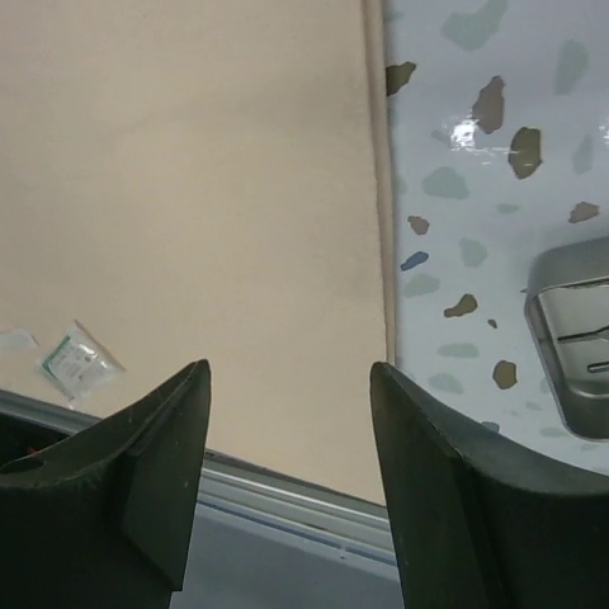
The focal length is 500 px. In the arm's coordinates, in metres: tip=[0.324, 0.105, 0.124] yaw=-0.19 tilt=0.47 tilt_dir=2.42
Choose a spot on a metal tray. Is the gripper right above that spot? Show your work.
Metal tray: pixel (590, 286)
Spot straight below the gripper: (387, 218)
Gap right in the picture ≈ 0.090 m
Gap up in the picture ≈ -0.013 m
Picture right, in the arm's axes = (cos(yaw), sin(yaw)) = (cos(-0.19), sin(-0.19)) = (0.982, -0.189)
Picture up, in the arm's axes = (-sin(yaw), cos(yaw)) = (0.189, 0.982)
Move = gap right · picture right + gap up · picture up = 0.090 · (0.982, -0.189) + (-0.013) · (0.189, 0.982) = (0.086, -0.030) m
New position = tip + move = (0.324, 0.105) + (0.086, -0.030) = (0.410, 0.075) m
Distance to move = √(0.086² + (-0.030)²) = 0.091 m
Lined up (within 0.02 m)? 0.091 ≥ 0.02, so no
